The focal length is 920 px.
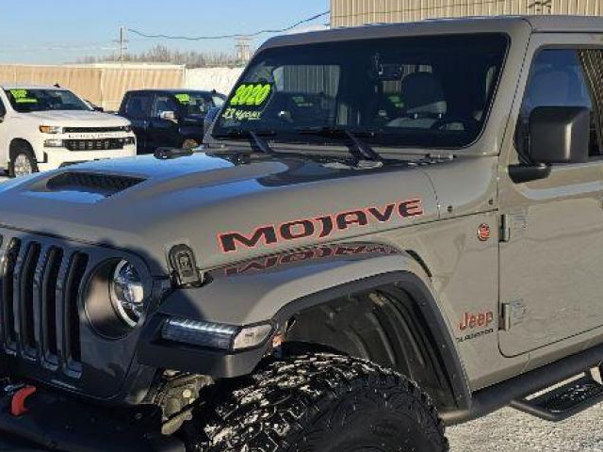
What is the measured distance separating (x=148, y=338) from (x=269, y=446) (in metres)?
0.44

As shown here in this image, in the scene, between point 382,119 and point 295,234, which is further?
point 382,119

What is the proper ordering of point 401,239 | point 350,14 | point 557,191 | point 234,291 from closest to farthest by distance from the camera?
point 234,291, point 401,239, point 557,191, point 350,14

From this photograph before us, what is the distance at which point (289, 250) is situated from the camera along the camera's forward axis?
278 centimetres

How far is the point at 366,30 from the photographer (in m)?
4.05

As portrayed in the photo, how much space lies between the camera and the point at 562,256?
12.0 ft

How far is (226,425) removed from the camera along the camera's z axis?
8.09ft

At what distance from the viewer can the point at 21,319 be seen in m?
2.90

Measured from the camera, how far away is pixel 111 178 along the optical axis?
317 centimetres

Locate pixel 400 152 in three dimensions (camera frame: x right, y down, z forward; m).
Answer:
(0.38, -0.28, 3.58)

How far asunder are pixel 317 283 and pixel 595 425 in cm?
257

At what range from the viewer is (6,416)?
264 cm

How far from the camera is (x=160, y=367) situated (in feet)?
8.12

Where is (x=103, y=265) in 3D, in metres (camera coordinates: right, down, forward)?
(-0.58, 0.12, 2.70)

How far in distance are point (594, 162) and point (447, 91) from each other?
702mm

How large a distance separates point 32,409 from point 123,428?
1.02 ft

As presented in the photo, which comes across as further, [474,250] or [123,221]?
[474,250]

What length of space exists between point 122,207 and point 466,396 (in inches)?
52.3

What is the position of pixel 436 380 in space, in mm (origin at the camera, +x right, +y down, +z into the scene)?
(469, 538, 3181)

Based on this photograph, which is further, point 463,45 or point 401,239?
point 463,45

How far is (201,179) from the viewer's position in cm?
312

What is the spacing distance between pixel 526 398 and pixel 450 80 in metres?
1.29

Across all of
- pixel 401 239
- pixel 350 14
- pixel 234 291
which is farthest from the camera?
pixel 350 14
